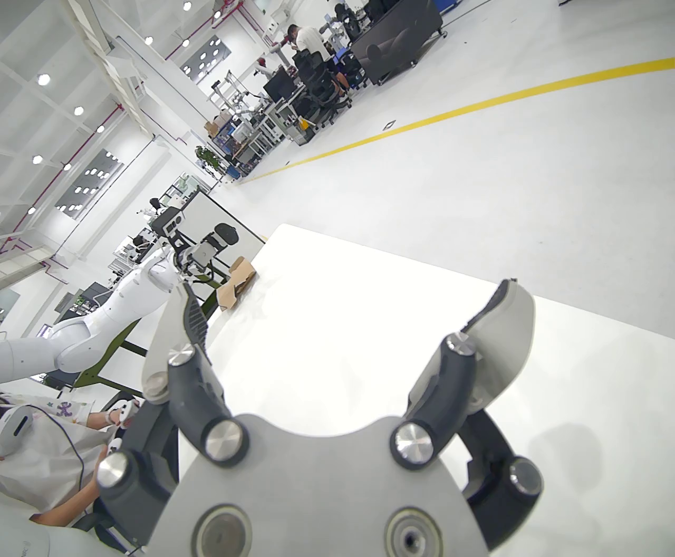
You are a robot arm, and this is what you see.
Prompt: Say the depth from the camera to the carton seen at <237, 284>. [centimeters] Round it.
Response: 76 cm

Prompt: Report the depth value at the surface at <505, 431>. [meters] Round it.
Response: 0.20 m

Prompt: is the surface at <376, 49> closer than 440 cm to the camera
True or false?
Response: true

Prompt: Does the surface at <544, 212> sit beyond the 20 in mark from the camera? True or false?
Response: true

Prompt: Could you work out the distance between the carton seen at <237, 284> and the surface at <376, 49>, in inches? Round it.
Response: 127 in

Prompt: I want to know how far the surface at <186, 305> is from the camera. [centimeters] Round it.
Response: 9 cm

